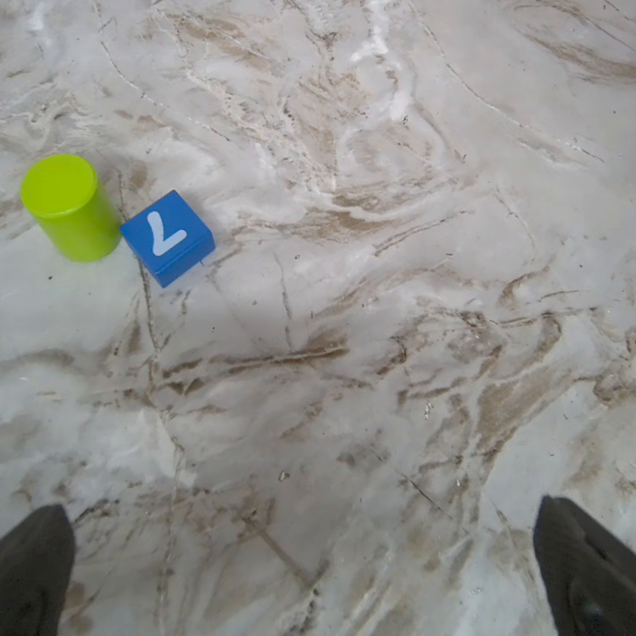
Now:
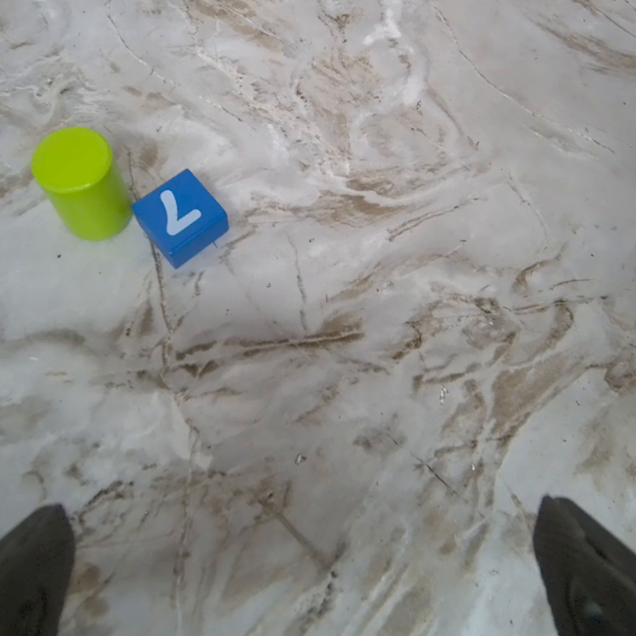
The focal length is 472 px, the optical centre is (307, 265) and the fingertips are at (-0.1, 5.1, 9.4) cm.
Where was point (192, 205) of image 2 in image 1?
[178, 226]
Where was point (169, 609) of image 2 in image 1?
[152, 627]
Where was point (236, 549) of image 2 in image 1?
[219, 566]
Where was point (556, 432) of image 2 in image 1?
[543, 447]
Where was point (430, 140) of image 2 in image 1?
[417, 154]
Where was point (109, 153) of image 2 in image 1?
[95, 177]
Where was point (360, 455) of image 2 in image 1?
[343, 472]
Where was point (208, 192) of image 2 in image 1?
[193, 213]
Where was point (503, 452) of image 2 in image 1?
[488, 468]
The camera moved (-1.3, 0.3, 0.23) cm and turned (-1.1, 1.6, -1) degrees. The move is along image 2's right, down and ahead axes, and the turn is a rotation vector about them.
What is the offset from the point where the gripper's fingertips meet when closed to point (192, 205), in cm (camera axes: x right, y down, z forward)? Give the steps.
Match in image 1: (178, 226)
Lens distortion: small
Corrected for the turn = (178, 226) rotated by (1.1, -1.6, 1) degrees = (164, 214)
Shift in x = 164 - 192 = -28 px
Pixels from centre = 164 - 307 = -143 px
Depth = (focal length * move right - pixels from centre * move ahead) / shift = (472 * (-1.3) - (-143) * 0.23) / (-28) = (-613.6 - (-32.89)) / (-28) = -580.71 / (-28) = 20.7 cm
Right of the camera = (x - centre x) * depth / focal length = (192 - 307) * 20.7 / 472 = -5.0 cm
Down from the camera = (y - centre y) * depth / focal length = (205 - 265) * 20.7 / 472 = -2.6 cm
From the fingertips = (right, down, depth) - fingertips = (-5.0, -2.6, 20.7) - (-0.1, 5.1, 9.4) = (-4.9, -7.7, 11.3) cm
Between the fingers? no
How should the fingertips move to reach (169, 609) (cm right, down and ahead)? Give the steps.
Match in image 1: (152, 627)
Lens distortion: small
Corrected for the turn = (152, 627) rotated by (1.1, -1.6, 1) degrees = (133, 613)
Shift in x = 133 - 169 = -36 px
Pixels from centre = 133 - 307 = -174 px
Depth = (focal length * move right - pixels from centre * move ahead) / shift = (472 * (-1.3) - (-174) * 0.23) / (-36) = (-613.6 - (-40.02)) / (-36) = -573.58 / (-36) = 15.9 cm
Right of the camera ~ -4.7 cm
Down from the camera ~ 10.8 cm
From the fingertips = (right, down, depth) - fingertips = (-4.7, 10.8, 15.9) - (-0.1, 5.1, 9.4) = (-4.6, 5.7, 6.5) cm
Between the fingers? no
